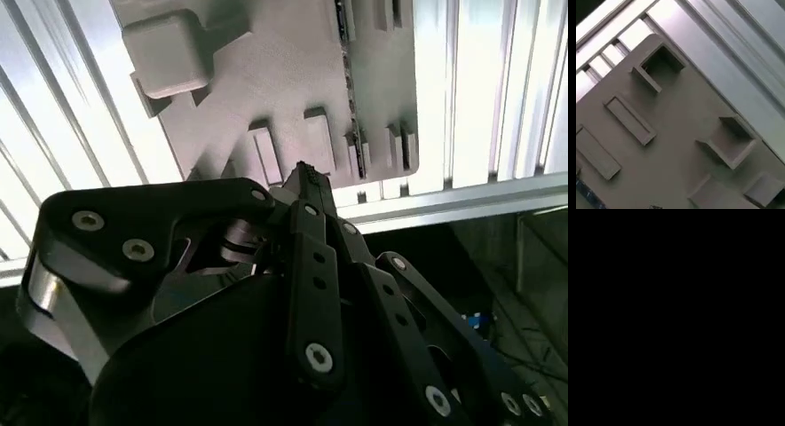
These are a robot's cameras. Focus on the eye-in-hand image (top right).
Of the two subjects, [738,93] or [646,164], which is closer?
[646,164]

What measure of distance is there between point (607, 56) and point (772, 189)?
0.653ft

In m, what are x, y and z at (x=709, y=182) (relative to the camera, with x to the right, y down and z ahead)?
(0.027, 0.076, 0.313)

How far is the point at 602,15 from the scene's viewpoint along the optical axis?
309 mm

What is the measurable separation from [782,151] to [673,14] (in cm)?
18.1

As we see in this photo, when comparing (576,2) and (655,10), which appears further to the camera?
(576,2)

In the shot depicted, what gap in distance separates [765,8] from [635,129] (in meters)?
0.19

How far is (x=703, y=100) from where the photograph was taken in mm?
322

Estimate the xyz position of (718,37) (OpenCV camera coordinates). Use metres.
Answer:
(0.038, -0.070, 0.334)

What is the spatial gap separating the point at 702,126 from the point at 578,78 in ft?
0.44

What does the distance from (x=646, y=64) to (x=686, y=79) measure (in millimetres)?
47

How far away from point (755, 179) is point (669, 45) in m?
0.16

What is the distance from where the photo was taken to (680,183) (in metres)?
0.31

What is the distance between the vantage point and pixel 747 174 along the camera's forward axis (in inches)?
12.98

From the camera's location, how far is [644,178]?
1.007 ft

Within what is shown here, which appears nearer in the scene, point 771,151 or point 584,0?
point 771,151

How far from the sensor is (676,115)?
316 millimetres

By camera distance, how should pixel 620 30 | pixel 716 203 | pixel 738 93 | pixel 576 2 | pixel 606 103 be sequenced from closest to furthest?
pixel 716 203, pixel 606 103, pixel 620 30, pixel 738 93, pixel 576 2

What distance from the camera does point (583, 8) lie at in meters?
1.10

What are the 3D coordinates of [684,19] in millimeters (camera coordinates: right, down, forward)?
(4, -89, 328)

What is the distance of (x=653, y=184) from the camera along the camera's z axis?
1.012ft

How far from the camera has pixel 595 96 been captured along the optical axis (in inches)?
11.80

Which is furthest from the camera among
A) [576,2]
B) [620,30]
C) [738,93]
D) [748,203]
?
[576,2]
